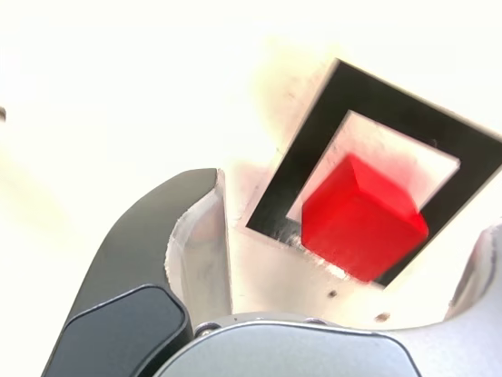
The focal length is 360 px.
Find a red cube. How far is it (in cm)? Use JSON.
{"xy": [363, 223], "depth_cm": 15.9}
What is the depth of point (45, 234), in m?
0.258
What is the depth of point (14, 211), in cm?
25.2
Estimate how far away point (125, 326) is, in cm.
6.7
